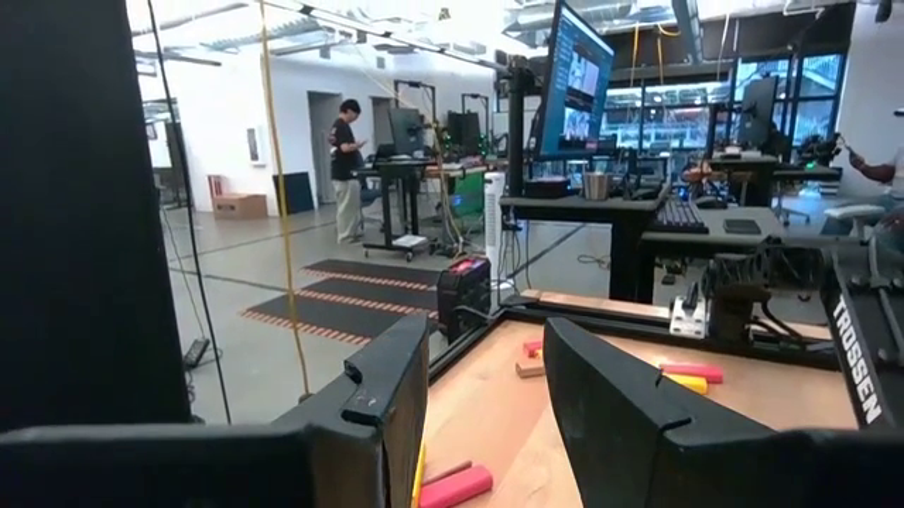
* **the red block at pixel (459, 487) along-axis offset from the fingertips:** 9.1 in.
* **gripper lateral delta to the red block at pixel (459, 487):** 0.3 in to the left.
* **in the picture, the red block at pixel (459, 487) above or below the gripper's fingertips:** Below.
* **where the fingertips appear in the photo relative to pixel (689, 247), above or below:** Below.
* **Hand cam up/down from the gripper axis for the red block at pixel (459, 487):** Down.
